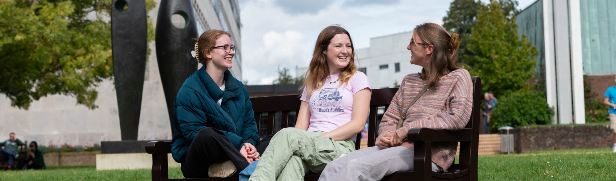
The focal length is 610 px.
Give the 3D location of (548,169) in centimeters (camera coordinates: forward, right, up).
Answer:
(605, 239, -79)

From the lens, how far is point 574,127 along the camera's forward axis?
1606cm

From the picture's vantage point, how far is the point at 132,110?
10.2m

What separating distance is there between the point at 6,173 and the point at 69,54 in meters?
5.70

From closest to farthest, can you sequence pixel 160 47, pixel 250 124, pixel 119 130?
pixel 250 124, pixel 160 47, pixel 119 130

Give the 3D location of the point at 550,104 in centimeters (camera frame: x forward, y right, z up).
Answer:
(1889, 757, -42)

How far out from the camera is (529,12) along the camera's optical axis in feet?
114

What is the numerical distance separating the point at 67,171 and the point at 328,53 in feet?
23.5

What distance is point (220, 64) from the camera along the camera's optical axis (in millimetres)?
4223

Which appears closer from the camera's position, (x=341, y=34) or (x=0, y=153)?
(x=341, y=34)

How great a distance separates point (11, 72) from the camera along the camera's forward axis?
54.3 ft

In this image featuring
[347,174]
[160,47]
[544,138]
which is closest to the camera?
[347,174]

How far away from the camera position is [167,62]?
32.8 feet

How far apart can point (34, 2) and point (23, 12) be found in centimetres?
155

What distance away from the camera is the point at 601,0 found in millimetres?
27562

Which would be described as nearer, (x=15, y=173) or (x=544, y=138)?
(x=15, y=173)

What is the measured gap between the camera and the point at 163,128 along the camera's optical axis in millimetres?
26828

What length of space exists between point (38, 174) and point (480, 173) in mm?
6675

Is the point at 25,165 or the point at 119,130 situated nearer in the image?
the point at 25,165

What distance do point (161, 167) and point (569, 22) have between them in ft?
58.1

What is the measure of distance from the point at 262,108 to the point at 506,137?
12655 millimetres

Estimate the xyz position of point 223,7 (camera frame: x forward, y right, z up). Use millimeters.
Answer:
(47656, -6620, 6535)

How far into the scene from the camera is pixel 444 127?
3520mm
